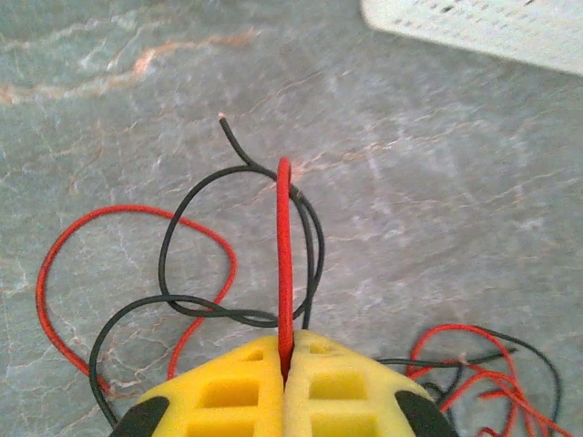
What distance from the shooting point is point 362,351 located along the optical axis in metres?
0.220

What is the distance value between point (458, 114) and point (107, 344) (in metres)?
0.294

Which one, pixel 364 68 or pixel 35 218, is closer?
pixel 35 218

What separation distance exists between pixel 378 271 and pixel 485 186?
12.2 centimetres

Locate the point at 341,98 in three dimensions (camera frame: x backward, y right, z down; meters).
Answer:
(-0.255, 0.039, -0.086)

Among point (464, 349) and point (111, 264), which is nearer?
point (111, 264)

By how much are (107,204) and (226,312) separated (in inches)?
3.43

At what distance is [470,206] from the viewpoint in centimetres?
27.1

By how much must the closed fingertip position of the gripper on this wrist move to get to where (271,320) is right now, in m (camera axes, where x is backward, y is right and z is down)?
(-0.112, -0.010, 0.024)

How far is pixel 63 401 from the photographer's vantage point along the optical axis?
0.551 feet

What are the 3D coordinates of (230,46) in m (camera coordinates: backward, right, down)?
(-0.236, -0.037, -0.114)

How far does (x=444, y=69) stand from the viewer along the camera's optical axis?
0.966 feet

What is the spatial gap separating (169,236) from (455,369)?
20.3cm

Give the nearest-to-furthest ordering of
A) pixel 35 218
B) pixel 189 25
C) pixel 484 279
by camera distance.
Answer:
pixel 35 218 < pixel 189 25 < pixel 484 279

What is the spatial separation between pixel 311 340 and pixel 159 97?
18.3cm

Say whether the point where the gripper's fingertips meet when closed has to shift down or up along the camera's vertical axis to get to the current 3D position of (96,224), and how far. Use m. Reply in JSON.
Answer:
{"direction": "up", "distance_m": 0.032}

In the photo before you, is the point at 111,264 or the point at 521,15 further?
the point at 521,15

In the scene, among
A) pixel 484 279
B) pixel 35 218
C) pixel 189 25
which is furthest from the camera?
pixel 484 279

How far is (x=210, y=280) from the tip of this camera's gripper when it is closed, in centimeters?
11.6

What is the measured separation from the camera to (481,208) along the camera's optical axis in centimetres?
27.4

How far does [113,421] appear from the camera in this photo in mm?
171

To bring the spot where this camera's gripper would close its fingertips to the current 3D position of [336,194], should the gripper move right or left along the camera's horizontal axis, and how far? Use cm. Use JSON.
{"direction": "right", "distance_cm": 3.2}

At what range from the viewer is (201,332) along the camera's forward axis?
0.635ft

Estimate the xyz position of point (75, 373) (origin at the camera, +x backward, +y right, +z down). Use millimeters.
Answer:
(-172, -102, 75)

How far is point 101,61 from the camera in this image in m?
0.208

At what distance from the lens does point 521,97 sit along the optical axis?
317 mm

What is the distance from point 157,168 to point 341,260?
0.124 metres
